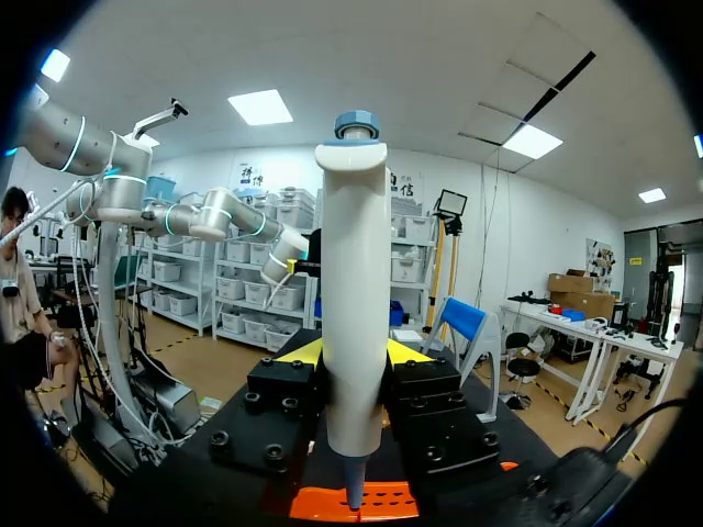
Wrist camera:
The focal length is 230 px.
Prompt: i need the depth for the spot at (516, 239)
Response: Around 266.7 centimeters.

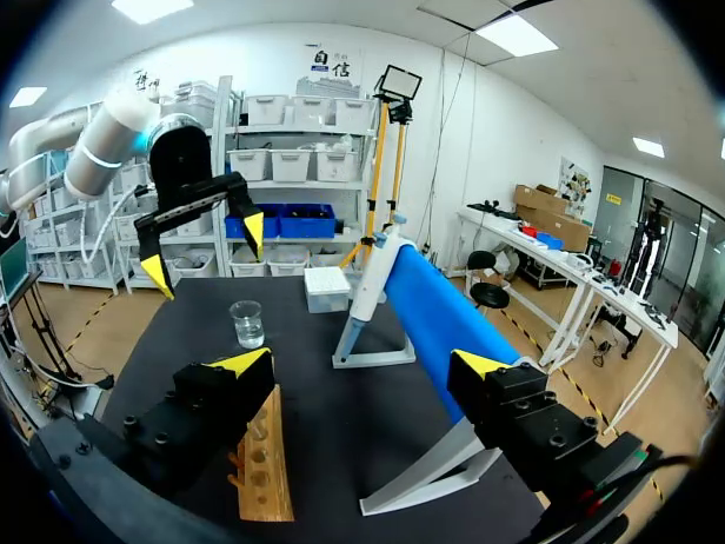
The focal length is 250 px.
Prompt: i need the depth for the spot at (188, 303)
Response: Around 56.3 centimeters.

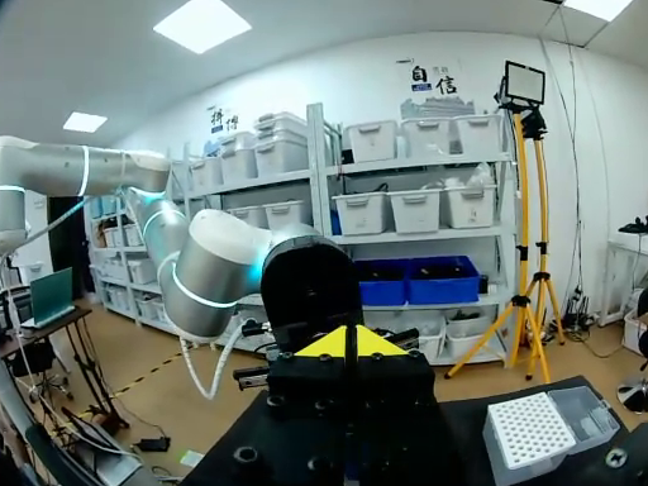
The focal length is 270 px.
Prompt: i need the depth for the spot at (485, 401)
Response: Around 35.6 centimeters.

